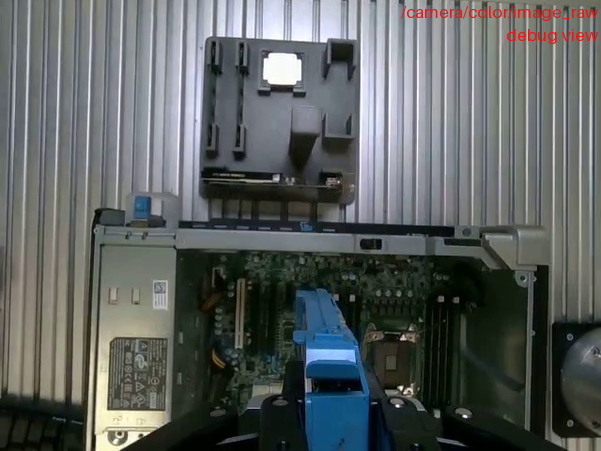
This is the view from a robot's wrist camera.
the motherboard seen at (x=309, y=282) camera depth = 479 millimetres
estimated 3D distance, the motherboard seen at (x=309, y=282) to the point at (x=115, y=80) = 371 millimetres
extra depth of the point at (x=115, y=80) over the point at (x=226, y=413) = 394 millimetres
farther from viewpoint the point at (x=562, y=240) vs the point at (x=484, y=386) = the point at (x=562, y=240)
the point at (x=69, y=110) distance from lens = 483 millimetres
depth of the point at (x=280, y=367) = 475 millimetres
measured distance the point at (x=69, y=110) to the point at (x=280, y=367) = 437 millimetres
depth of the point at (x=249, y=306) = 471 millimetres
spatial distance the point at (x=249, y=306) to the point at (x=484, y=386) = 298 millimetres
